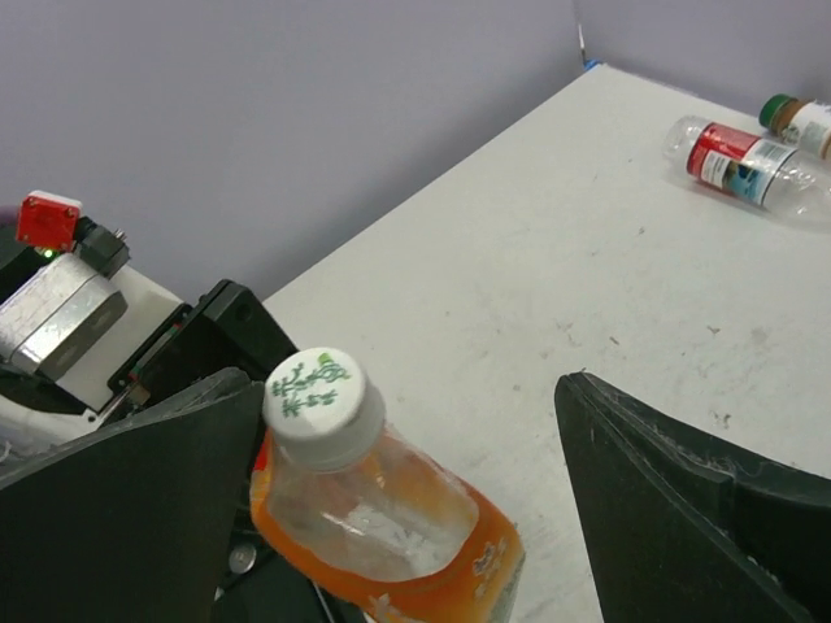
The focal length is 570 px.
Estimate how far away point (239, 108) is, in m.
0.684
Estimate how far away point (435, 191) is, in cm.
82.2
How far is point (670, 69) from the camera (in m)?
0.781
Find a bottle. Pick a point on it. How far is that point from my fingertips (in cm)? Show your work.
Where the fingertips would meet: at (405, 380), depth ≈ 14.9 cm
Bottle: at (384, 528), depth ≈ 16.1 cm
Ahead = object depth − fingertip depth = 16.1 − 14.9 = 1.2 cm
Right of the fingertips ≈ -0.6 cm
Down from the fingertips ≈ 4.4 cm
Straight-line distance = √(ahead² + right² + down²) = √(1.2² + (-0.6)² + 4.4²) = 4.6 cm
